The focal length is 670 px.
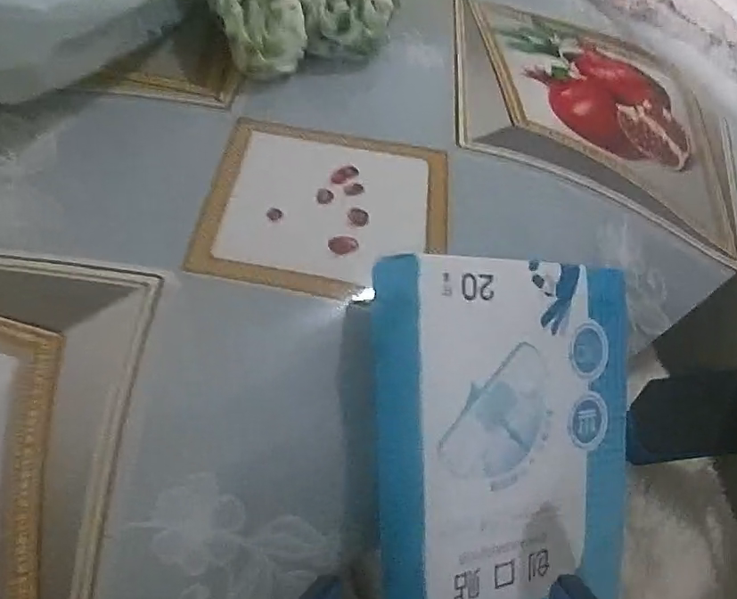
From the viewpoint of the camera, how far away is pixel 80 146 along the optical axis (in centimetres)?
18.2

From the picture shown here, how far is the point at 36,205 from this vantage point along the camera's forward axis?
165 mm

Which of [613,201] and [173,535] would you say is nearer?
[173,535]

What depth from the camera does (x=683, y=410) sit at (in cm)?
15.4

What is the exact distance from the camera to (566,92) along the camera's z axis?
252mm

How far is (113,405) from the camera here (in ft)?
0.45

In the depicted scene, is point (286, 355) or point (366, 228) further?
point (366, 228)

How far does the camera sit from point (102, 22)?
0.583 ft

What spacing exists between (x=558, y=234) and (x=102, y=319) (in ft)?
0.43

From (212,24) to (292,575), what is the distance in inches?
7.86

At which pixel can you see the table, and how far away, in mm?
(86, 380), 138 mm

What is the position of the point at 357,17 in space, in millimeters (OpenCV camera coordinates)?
(-6, -103, 226)

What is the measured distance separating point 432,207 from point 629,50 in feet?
0.59

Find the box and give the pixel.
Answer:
[501, 469]

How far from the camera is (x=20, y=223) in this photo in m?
0.16

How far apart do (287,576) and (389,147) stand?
0.433 ft

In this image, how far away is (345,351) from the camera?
0.16 meters

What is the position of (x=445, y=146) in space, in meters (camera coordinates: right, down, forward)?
(0.024, -0.050, 0.211)
